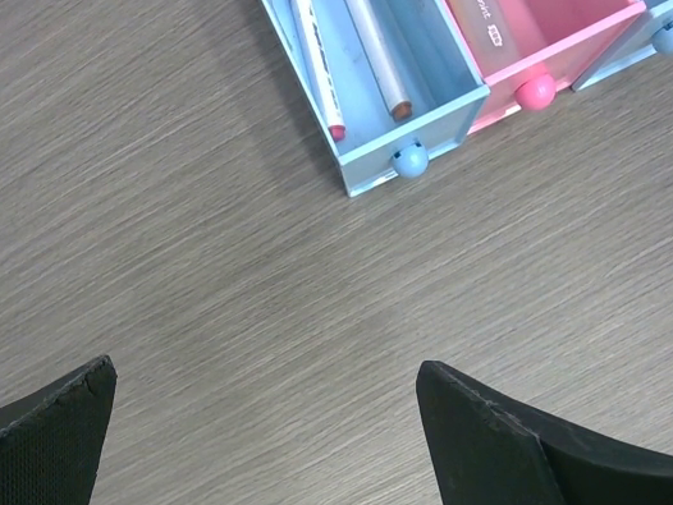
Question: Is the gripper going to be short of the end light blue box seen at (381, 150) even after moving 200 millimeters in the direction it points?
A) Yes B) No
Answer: B

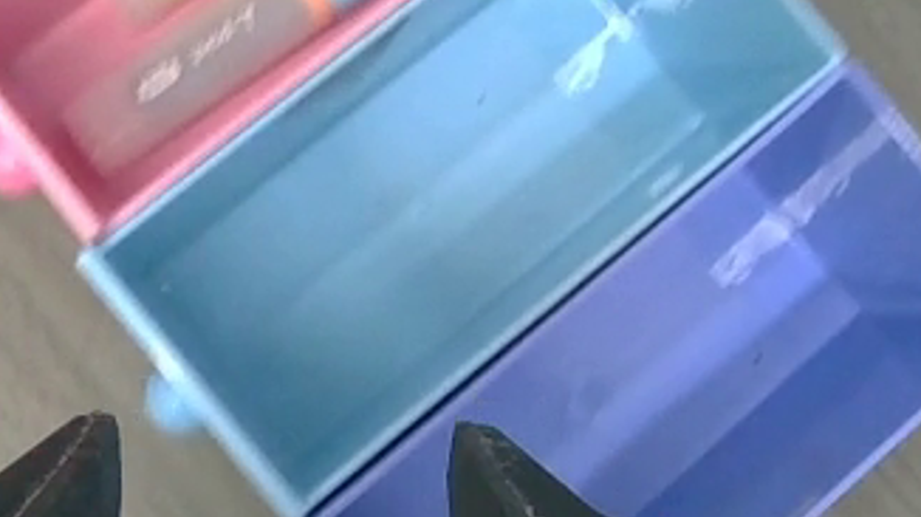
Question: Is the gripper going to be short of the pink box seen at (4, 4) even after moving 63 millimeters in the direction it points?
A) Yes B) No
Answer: A

